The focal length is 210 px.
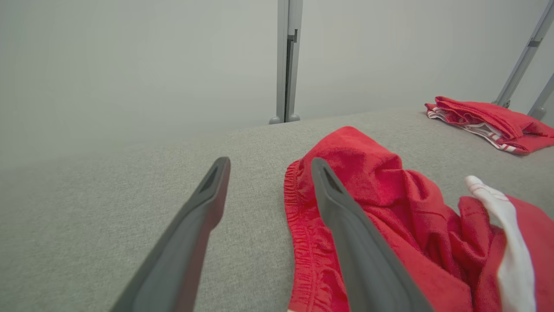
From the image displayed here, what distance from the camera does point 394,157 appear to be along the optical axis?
6.69 inches

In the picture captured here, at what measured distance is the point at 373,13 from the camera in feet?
2.052

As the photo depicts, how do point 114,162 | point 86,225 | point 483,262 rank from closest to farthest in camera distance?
point 483,262
point 86,225
point 114,162

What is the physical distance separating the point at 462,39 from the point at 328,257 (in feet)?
3.286

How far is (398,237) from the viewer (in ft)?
0.471

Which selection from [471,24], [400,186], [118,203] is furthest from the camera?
[471,24]

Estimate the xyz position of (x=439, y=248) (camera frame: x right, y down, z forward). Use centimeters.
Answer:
(10.8, 6.5, 13.7)

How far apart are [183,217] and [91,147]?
0.755 meters

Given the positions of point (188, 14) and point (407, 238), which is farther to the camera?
point (188, 14)

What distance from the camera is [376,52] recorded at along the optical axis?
69.6 cm

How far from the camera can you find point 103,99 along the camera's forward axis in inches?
22.11

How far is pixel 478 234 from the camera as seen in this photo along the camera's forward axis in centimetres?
13.1

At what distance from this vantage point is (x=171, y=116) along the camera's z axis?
0.633 meters

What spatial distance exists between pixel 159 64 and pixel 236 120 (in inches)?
10.26

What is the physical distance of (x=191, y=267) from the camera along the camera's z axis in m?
0.060

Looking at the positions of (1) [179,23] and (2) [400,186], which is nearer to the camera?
(2) [400,186]

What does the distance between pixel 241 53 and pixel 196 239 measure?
610 millimetres

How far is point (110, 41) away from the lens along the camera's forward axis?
1.629ft

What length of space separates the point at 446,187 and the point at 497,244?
15.8 cm

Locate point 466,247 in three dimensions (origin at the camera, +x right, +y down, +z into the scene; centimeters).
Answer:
(12.0, 6.2, 12.9)

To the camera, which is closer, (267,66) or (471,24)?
(267,66)

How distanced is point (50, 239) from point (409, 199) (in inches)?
13.14

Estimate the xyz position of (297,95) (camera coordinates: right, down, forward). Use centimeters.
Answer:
(7.2, -18.3, 71.0)
